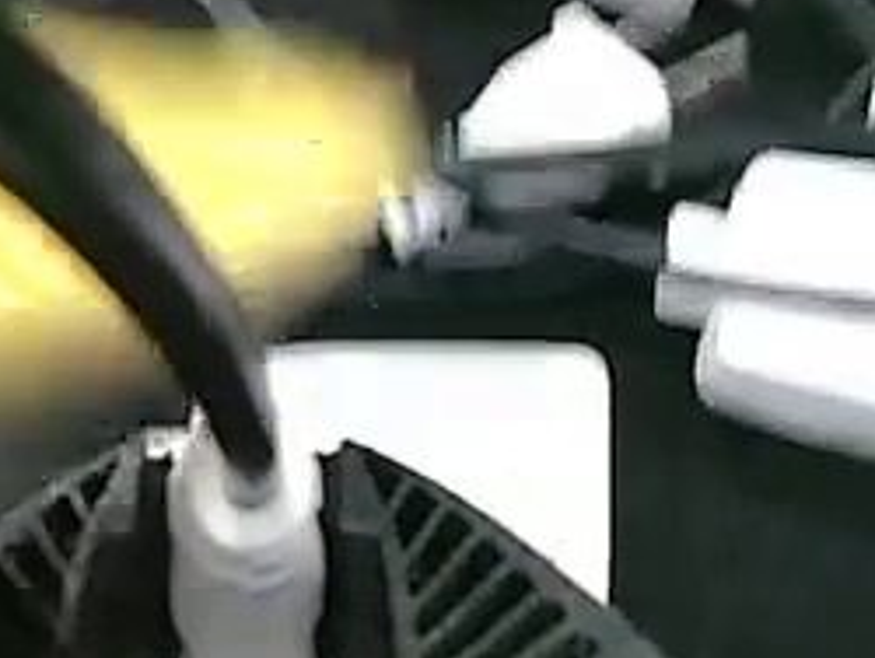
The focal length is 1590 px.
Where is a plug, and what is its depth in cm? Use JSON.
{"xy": [239, 589], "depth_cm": 11.9}
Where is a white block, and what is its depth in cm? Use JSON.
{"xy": [467, 432], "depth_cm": 19.3}
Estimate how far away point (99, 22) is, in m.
0.228
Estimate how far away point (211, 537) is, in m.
0.117
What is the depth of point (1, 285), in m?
0.088
